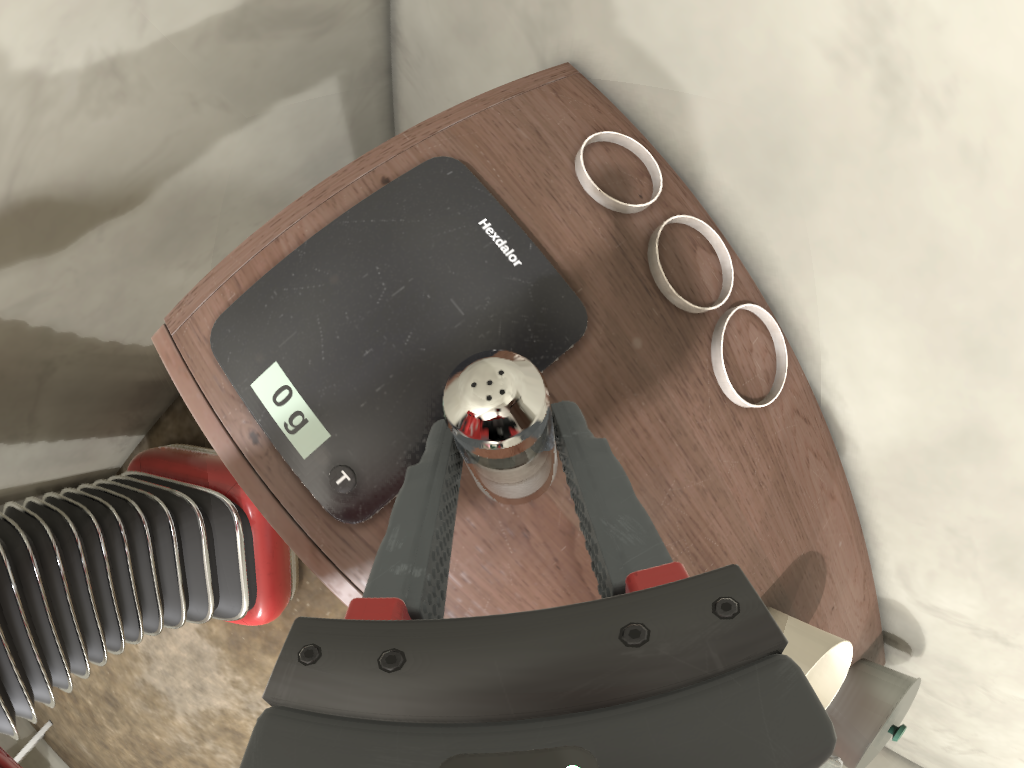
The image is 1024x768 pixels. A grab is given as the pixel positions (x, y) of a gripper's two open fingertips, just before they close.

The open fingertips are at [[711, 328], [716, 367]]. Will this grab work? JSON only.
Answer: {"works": false, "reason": "too_narrow"}

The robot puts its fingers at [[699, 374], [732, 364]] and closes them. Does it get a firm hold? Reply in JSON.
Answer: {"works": true}

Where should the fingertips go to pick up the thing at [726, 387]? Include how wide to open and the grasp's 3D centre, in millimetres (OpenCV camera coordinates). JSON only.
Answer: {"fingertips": [[694, 371], [734, 354]], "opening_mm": 51, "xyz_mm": [173, -18, 303]}

